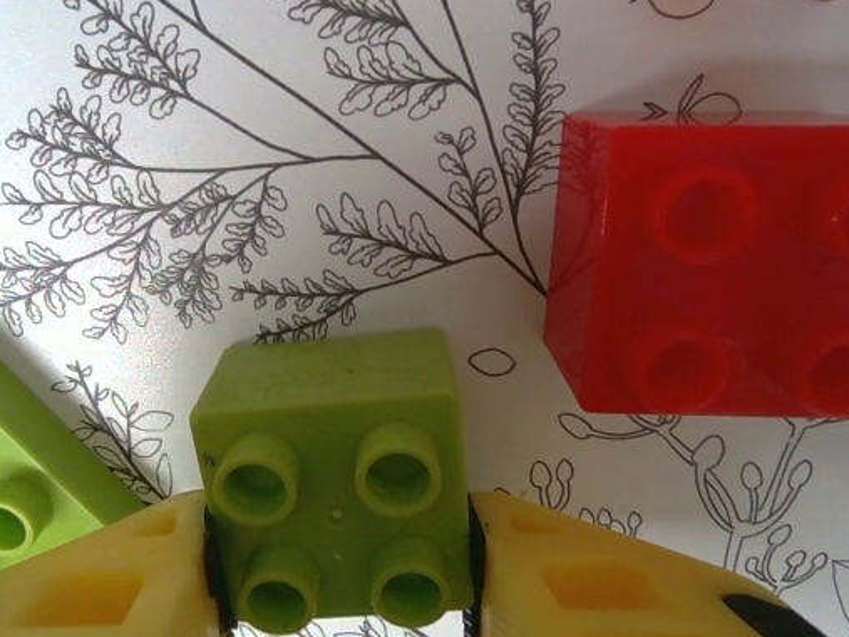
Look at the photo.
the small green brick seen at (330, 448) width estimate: 3 centimeters
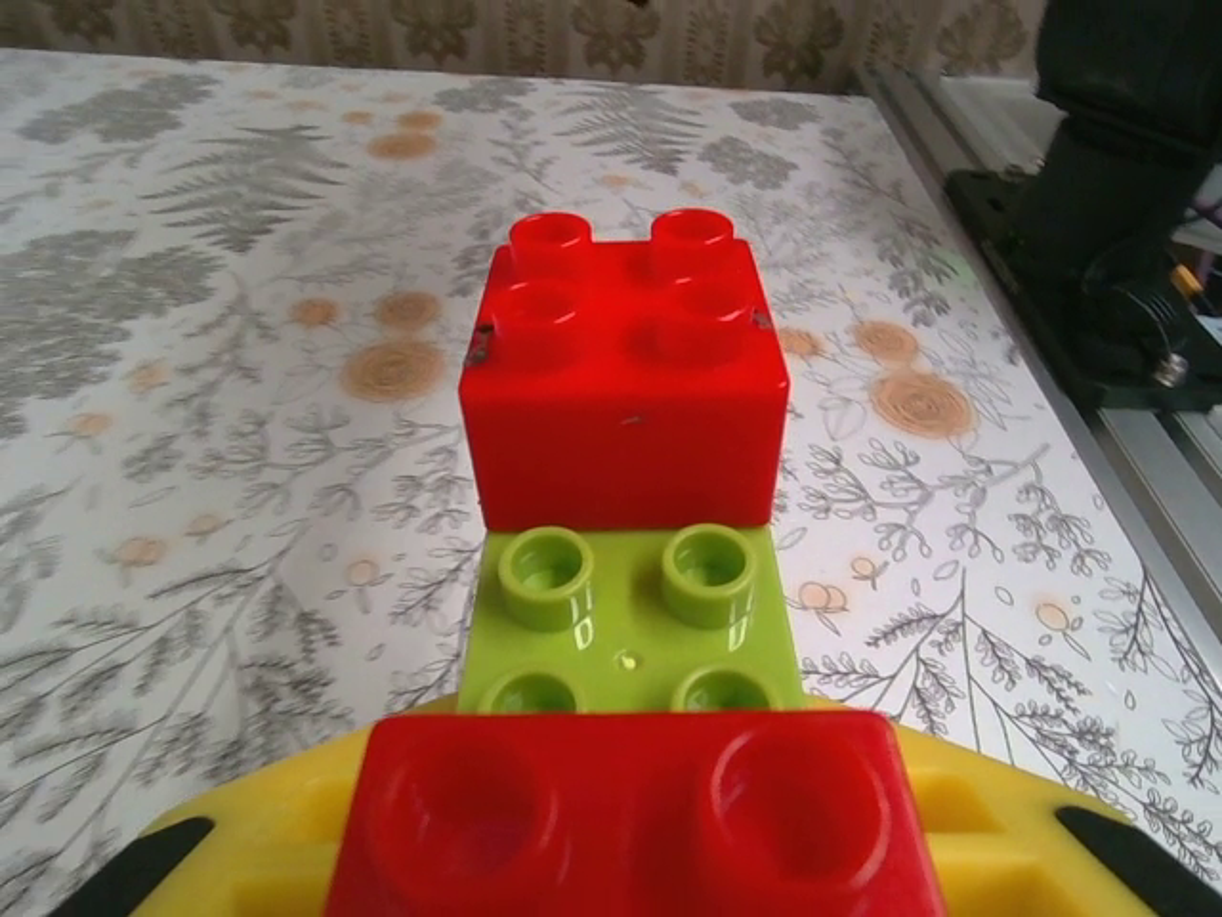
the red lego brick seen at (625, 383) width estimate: 3 centimeters
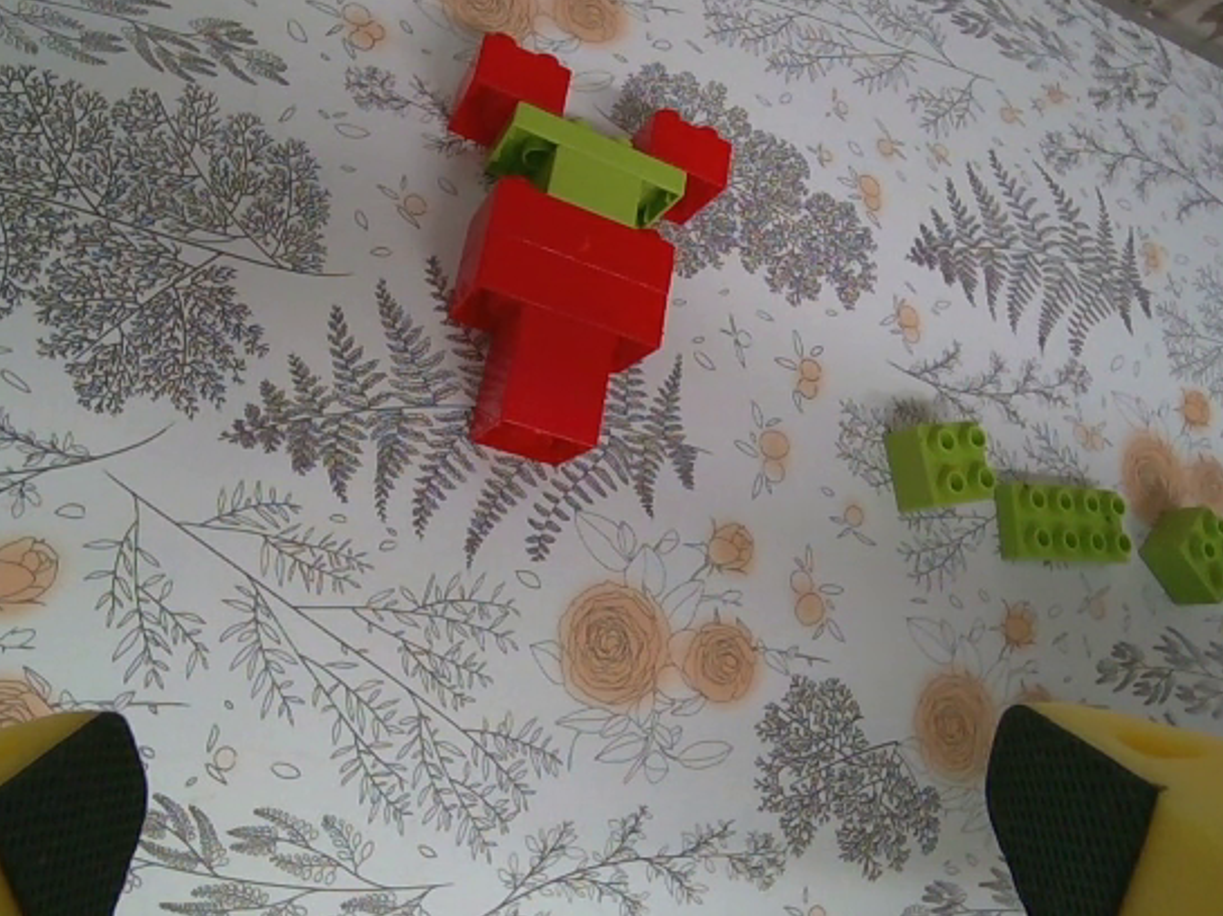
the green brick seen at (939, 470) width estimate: 3 centimeters
